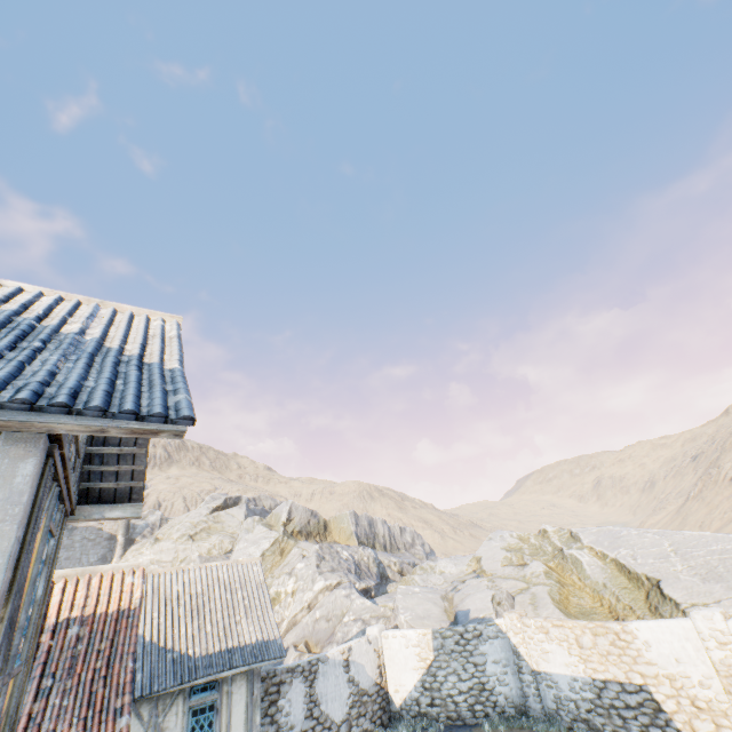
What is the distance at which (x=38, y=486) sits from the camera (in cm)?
347

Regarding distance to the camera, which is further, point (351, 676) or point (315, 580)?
point (315, 580)

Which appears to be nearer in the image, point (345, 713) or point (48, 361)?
point (48, 361)

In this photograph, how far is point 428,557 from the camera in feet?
129

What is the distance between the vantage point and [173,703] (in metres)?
10.1

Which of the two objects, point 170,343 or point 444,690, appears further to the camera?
point 444,690

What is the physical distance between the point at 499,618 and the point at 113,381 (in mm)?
16674

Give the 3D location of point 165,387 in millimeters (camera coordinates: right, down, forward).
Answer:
(-2329, 245, 4246)

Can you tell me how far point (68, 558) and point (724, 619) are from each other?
49.2m

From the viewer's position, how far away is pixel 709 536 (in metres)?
14.7

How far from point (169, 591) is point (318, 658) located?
19.1 ft

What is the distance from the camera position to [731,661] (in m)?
9.13

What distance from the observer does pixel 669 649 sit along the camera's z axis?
33.6 feet

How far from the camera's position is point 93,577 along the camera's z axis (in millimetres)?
8469

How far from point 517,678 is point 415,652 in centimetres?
385

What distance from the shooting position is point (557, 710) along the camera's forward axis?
12.4 meters

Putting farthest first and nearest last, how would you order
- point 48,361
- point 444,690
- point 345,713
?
point 444,690 > point 345,713 > point 48,361

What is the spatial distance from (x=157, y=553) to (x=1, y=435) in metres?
43.5

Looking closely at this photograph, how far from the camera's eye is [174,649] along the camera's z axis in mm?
10812

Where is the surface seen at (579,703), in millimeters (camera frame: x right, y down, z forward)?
(6912, 10951, 11859)

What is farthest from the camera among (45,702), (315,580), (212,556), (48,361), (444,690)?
(212,556)

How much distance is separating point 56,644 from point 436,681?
13329mm

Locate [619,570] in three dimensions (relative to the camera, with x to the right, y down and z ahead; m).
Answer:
(11.22, 9.04, 16.20)
